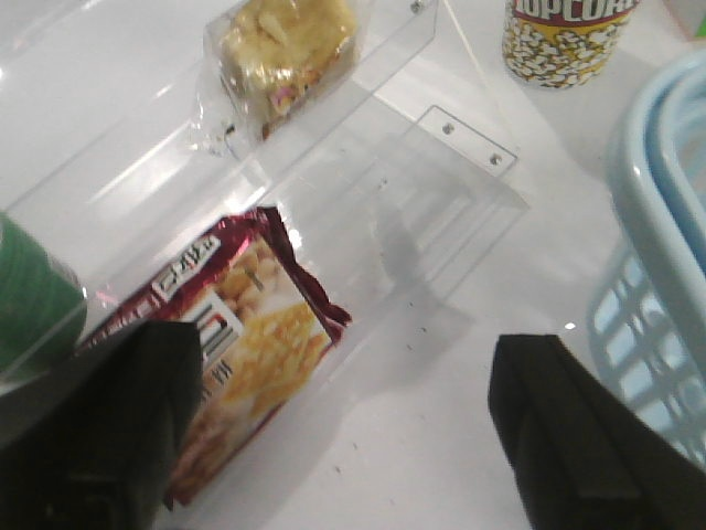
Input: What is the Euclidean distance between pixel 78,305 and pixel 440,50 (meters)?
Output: It comes to 0.369 m.
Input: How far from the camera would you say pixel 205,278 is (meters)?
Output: It's roughly 0.260 m from the lens.
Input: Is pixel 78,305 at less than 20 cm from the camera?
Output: no
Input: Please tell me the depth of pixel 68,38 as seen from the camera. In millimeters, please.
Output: Its depth is about 536 mm.
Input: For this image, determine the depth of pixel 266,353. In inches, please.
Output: Around 11.9 in.
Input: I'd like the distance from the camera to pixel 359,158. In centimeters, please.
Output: Depth: 43.9 cm.
